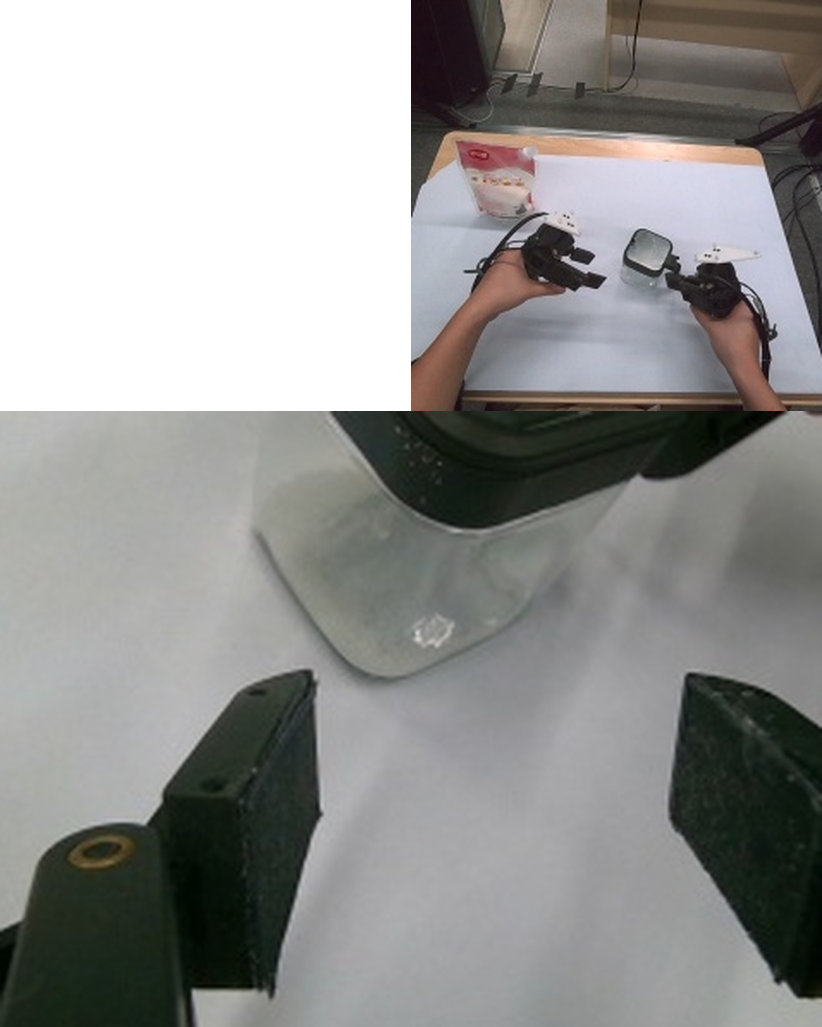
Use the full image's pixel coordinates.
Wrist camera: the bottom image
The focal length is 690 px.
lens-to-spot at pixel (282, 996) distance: 151 millimeters
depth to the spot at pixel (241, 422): 218 millimeters
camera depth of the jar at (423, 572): 156 millimeters
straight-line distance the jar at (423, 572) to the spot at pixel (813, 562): 191 millimeters
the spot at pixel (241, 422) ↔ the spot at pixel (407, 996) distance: 176 millimeters
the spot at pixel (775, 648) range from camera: 238 millimeters
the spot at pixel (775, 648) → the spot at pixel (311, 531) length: 167 millimeters
